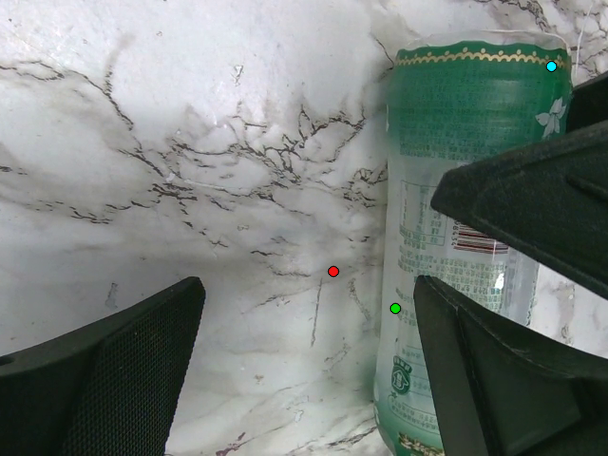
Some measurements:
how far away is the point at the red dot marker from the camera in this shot 183 millimetres
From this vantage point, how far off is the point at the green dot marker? 166 millimetres
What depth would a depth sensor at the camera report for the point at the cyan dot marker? 125 millimetres
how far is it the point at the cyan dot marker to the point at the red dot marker 112 millimetres
